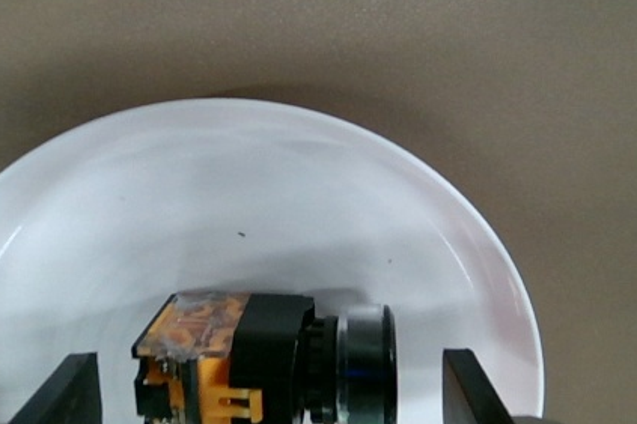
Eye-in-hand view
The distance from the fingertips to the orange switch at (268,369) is 1.9 cm.
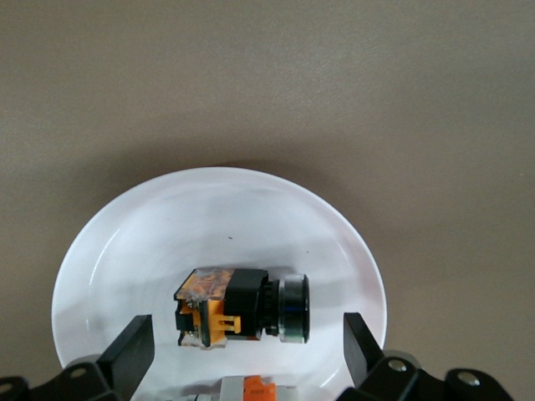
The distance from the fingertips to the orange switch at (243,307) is 1.0 cm.
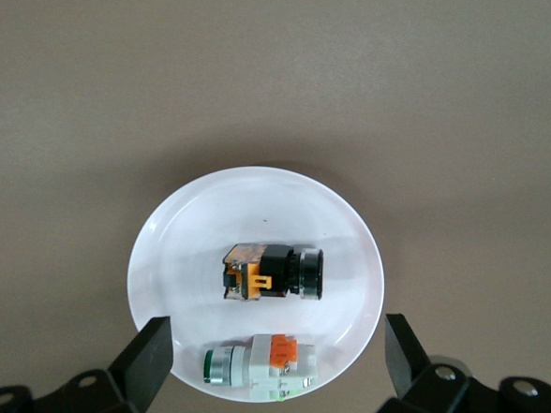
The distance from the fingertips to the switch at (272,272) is 7.6 cm.
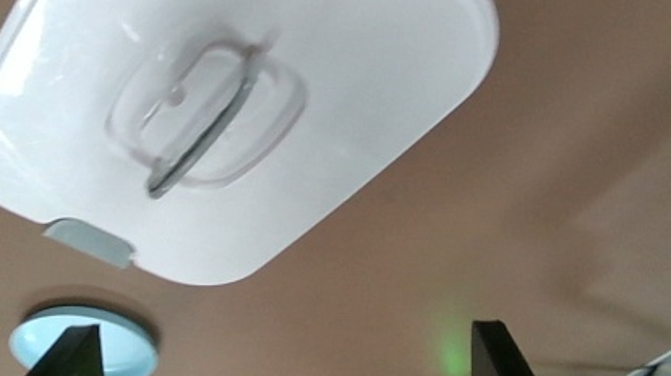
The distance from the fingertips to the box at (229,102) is 21.5 cm.
